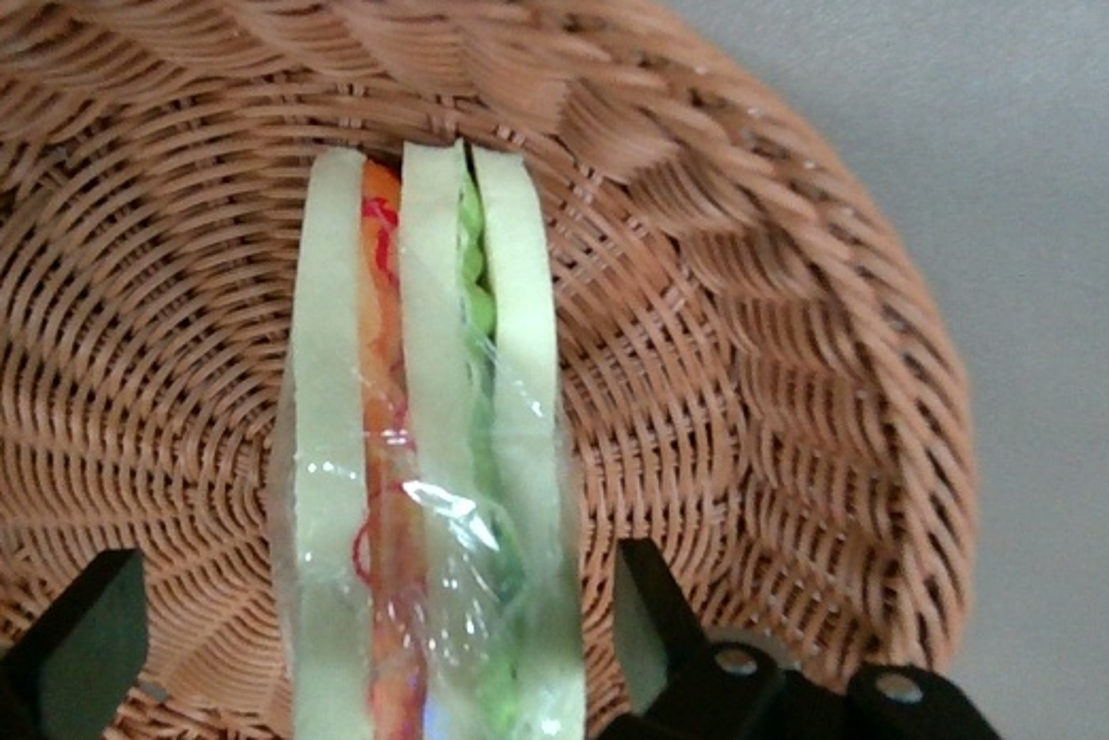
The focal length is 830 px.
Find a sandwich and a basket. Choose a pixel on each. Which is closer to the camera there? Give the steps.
Sandwich: at (434, 624), depth ~ 13.0 cm
Basket: at (75, 101), depth ~ 18.0 cm
Depths: 13.0 < 18.0
Closer: sandwich
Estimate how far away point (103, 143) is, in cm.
19.0
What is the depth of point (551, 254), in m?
0.19
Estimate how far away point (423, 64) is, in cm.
16.2
